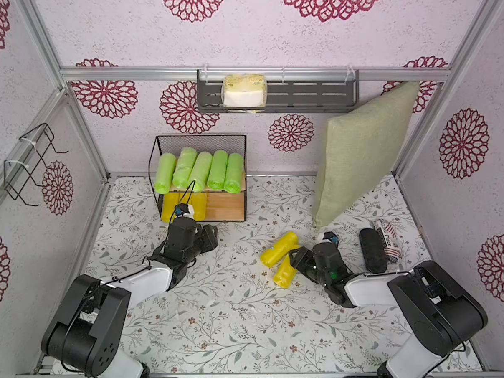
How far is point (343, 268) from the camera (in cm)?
76.5
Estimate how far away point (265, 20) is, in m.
0.850
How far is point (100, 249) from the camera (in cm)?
102.2
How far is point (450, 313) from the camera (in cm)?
48.2
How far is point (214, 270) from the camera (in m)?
0.971
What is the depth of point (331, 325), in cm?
86.5
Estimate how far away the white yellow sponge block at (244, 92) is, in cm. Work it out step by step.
Edges: (244, 72), (244, 111)
Actual span ≈ 11.6 cm
Apparent span = 111 - 72 = 39 px
Focal length ≈ 310 px
Depth = focal length · actual span / apparent span = 310 · 11.6 / 39 = 92.2 cm
